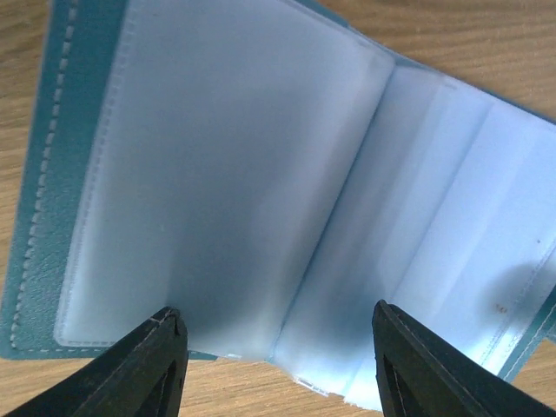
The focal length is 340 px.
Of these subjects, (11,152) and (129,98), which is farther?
(11,152)

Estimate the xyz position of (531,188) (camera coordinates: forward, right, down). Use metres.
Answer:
(0.096, 0.072, -0.006)

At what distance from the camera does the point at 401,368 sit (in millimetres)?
78

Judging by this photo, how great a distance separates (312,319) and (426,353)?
0.039m

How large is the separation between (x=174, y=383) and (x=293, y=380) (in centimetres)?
4.9

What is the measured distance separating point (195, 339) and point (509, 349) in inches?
4.08

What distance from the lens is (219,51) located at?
2.99 inches

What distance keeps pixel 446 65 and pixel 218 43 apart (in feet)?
0.208

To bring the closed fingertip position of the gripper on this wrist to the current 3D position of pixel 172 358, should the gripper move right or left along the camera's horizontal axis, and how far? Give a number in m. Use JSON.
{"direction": "left", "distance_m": 0.028}

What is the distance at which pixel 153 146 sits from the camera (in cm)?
8.0

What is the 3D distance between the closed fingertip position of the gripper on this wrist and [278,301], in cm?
0.8

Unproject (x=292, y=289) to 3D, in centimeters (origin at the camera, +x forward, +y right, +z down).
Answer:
(10.1, 0.4, 2.4)

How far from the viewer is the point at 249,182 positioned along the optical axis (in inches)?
3.40

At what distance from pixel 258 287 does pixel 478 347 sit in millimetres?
76

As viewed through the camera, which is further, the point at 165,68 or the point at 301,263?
the point at 301,263

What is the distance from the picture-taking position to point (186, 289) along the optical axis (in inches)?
3.65

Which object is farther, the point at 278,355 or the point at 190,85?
the point at 278,355

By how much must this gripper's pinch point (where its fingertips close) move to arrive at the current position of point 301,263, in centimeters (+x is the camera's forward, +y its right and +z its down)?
(0.2, 0.6, -1.7)

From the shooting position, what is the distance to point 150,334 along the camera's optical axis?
0.077m

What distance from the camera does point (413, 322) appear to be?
80mm

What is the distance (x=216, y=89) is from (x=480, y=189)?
7.5cm

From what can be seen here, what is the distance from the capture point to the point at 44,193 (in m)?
0.077

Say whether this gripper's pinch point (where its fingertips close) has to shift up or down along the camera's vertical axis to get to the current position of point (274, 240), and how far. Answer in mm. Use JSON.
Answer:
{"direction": "up", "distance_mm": 25}

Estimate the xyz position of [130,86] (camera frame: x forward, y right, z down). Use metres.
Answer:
(0.075, -0.033, -0.027)

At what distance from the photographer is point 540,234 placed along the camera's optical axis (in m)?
0.102
